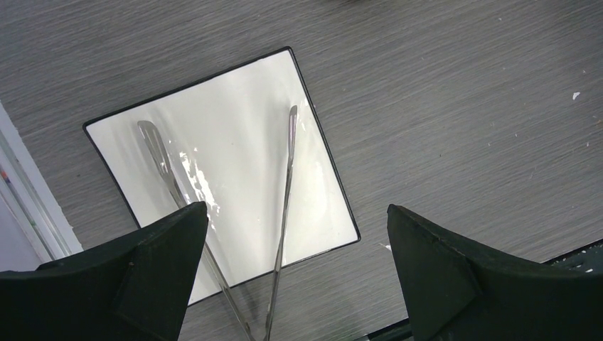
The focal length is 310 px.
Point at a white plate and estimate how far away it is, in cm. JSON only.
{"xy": [220, 120], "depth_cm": 31.1}
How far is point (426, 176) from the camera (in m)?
0.36
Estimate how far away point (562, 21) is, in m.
0.34
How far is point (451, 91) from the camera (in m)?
0.34
